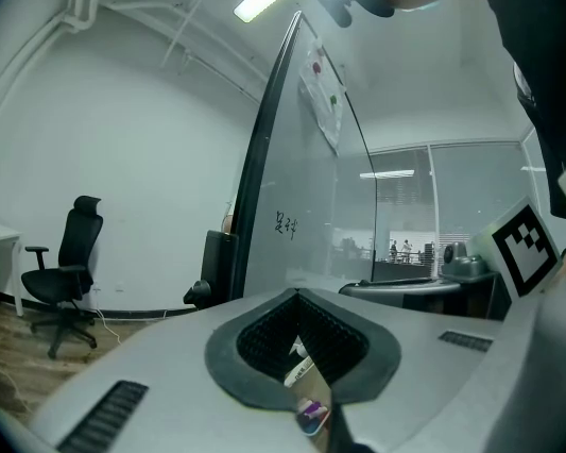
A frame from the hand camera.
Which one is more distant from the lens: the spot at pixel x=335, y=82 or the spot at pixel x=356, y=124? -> the spot at pixel x=356, y=124
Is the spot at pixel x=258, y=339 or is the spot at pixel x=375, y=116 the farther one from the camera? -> the spot at pixel x=375, y=116
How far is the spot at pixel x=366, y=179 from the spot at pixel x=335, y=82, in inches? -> 20.8 inches
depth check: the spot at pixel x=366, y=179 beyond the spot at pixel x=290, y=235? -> yes
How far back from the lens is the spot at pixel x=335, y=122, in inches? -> 13.5 inches
